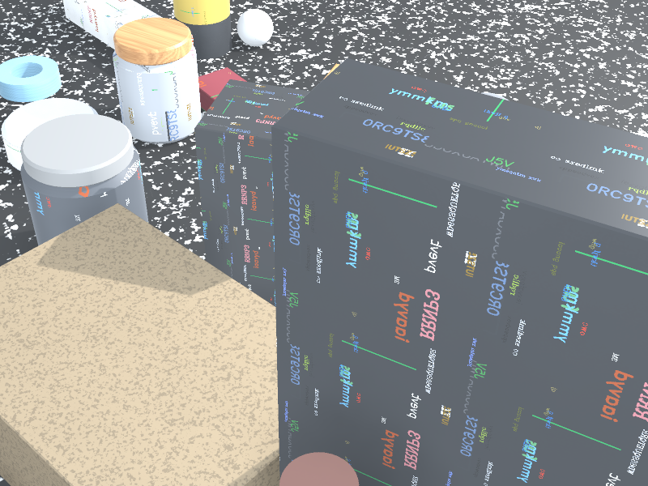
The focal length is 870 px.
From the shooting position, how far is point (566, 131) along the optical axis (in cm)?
29.7

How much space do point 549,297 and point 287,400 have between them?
0.145m

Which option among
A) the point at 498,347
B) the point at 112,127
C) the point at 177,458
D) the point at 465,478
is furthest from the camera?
the point at 112,127

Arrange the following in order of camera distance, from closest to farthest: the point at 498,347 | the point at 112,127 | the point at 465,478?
1. the point at 498,347
2. the point at 465,478
3. the point at 112,127

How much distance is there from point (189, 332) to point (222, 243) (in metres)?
0.112

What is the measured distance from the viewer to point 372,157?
285 millimetres

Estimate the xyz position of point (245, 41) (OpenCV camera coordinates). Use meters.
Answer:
(-0.087, -0.221, 0.956)

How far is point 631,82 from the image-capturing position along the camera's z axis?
0.921m

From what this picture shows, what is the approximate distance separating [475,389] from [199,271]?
268 mm

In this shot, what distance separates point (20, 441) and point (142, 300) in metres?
0.113

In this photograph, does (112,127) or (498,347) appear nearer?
(498,347)

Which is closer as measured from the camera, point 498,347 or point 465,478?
point 498,347

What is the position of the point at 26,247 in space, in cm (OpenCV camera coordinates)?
(-23.7, 0.4, 69.4)

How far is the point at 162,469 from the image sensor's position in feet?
1.432

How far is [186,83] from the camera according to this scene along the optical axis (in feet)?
2.571

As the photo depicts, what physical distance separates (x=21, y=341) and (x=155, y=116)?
1.092ft

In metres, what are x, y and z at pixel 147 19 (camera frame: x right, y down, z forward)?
(-0.162, -0.205, 0.798)

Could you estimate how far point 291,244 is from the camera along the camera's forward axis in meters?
0.326

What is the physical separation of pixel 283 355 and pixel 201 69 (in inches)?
24.24

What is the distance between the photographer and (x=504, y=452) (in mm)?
335

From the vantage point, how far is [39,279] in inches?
21.41

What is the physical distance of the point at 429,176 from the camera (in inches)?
10.94
